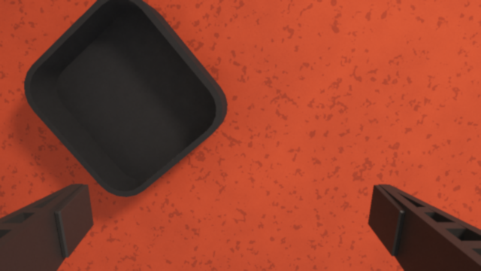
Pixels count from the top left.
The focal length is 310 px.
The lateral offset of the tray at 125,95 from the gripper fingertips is 7.9cm left.
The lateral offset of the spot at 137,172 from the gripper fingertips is 7.3cm left.
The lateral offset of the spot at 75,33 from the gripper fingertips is 10.0cm left.
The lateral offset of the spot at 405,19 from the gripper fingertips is 11.7cm right.
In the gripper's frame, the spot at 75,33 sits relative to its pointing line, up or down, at 6.5cm up.
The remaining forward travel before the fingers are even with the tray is 12.2cm.
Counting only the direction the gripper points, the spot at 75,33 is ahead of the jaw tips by 10.5cm.
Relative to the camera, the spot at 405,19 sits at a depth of 20.8cm.
